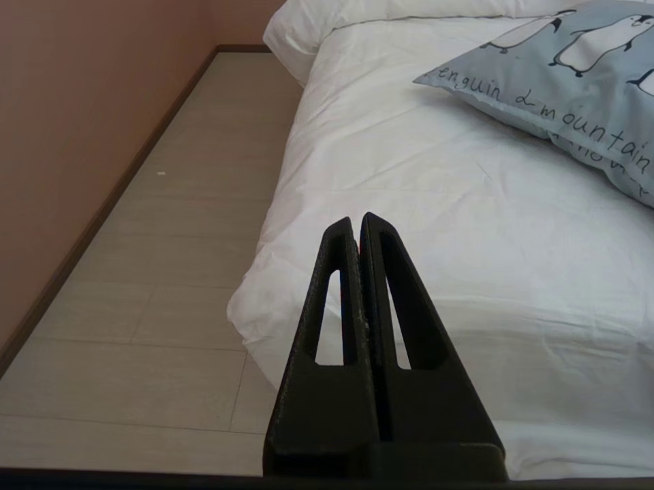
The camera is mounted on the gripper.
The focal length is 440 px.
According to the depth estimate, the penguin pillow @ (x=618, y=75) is 20 in from the camera.
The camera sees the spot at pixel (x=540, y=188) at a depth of 22 in.
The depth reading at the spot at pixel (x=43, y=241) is 45 in.
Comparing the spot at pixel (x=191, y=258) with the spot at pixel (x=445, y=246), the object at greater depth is the spot at pixel (x=191, y=258).
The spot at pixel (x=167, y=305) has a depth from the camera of 46 in.
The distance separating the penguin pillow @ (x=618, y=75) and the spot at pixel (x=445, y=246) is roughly 11 in.
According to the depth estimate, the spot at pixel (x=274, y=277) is 19 in from the camera.
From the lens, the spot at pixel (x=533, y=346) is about 18 in away.
